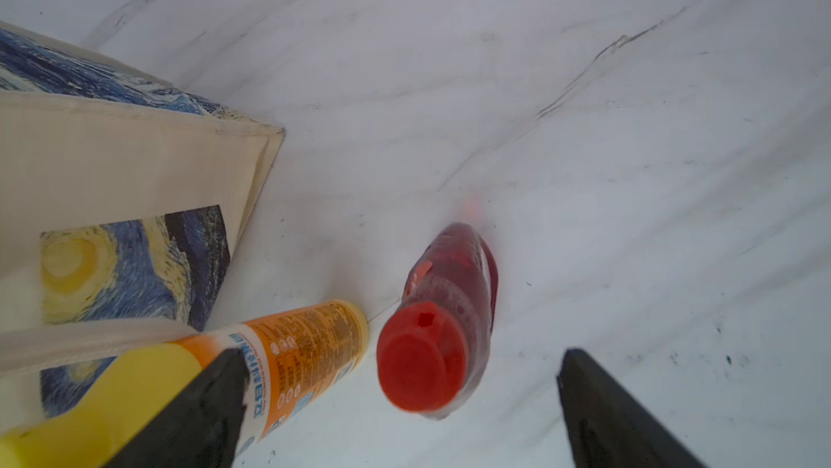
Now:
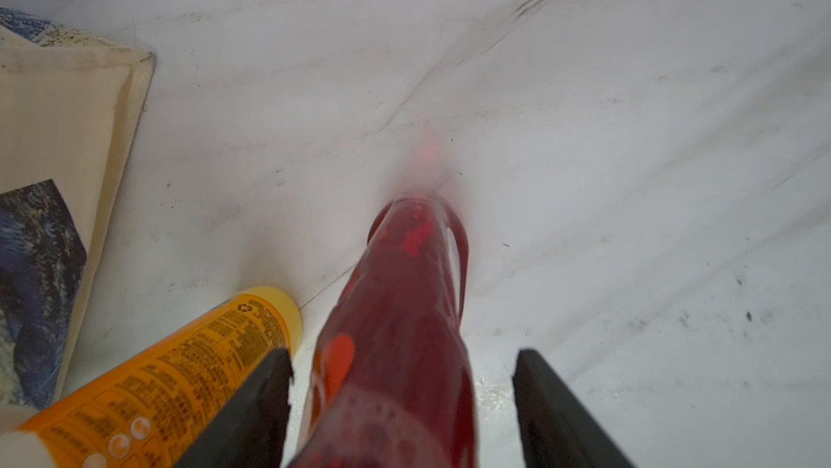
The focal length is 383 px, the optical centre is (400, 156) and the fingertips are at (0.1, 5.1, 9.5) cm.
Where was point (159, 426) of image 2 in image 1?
[298, 346]
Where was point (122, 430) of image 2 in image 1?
[283, 338]
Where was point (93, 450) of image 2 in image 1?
[273, 340]
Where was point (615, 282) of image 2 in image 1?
[616, 321]
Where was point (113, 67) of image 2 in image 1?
[259, 136]
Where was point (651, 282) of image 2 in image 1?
[645, 323]
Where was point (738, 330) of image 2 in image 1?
[720, 370]
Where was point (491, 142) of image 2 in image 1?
[519, 205]
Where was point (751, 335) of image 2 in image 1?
[731, 376]
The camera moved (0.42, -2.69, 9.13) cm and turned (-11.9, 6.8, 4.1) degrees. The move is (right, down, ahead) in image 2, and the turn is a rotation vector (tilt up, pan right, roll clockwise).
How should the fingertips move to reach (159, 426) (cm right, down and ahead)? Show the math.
Same point in image 1: (298, 346)
Lens distortion: small
Corrected for the turn = (298, 346) rotated by (11.9, -6.8, -4.1) degrees = (268, 268)
Disparity in y = 268 - 426 = -158 px
Pixels from centre = 268 - 156 = 112 px
Depth = (focal length * move down - pixels from centre * move ahead) / disparity = (383 * (-2.69) - 112 * 9.13) / (-158) = (-1030.27 - 1022.56) / (-158) = -2052.83 / (-158) = 13.0 cm
Right of the camera: about -8.2 cm
Down from the camera: about 8.5 cm
From the fingertips = (right, down, depth) - fingertips = (-8.2, 8.5, 13.0) - (0.1, 5.1, 9.5) = (-8.3, 3.4, 3.5) cm
Would closing now pinch that exact spot? no
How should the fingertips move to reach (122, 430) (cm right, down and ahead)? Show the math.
Same point in image 1: (283, 338)
Lens distortion: small
Corrected for the turn = (283, 338) rotated by (11.9, -6.8, -4.1) degrees = (253, 262)
Disparity in y = 262 - 430 = -168 px
Pixels from centre = 262 - 156 = 106 px
Depth = (focal length * move down - pixels from centre * move ahead) / disparity = (383 * (-2.69) - 106 * 9.13) / (-168) = (-1030.27 - 967.78) / (-168) = -1998.05 / (-168) = 11.9 cm
Right of the camera: about -8.6 cm
Down from the camera: about 8.0 cm
From the fingertips = (right, down, depth) - fingertips = (-8.6, 8.0, 11.9) - (0.1, 5.1, 9.5) = (-8.7, 2.9, 2.4) cm
Would closing now pinch that exact spot? no
